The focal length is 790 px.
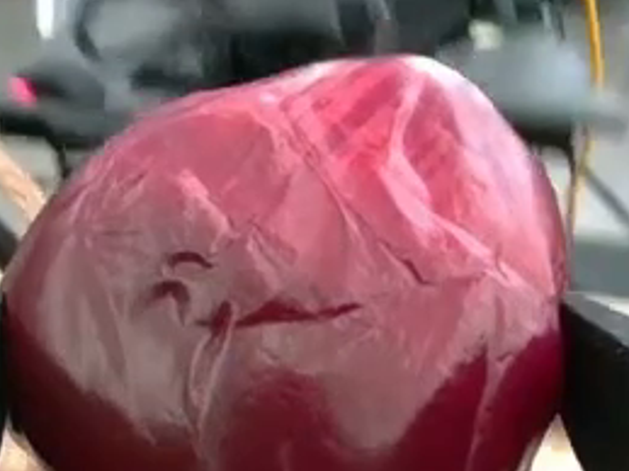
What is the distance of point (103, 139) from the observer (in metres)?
0.891

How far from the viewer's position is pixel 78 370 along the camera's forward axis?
0.293 feet

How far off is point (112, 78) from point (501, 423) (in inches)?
37.99

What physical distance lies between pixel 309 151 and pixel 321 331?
0.071ft

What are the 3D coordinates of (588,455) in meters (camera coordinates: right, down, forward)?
(0.033, 0.026, 0.101)

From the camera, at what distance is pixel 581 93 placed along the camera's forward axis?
3.054 ft

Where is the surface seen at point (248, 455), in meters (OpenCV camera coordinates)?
(-0.007, 0.023, 0.084)

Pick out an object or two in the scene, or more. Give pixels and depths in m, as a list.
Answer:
- dark red fruit (280, 331): 0.085 m

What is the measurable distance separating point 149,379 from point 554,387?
0.048m

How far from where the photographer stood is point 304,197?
9.0 centimetres

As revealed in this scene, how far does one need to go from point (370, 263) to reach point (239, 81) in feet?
0.829

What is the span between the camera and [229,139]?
0.310 feet

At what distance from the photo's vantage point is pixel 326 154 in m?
0.093

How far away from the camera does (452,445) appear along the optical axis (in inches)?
3.43

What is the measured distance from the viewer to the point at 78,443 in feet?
0.296
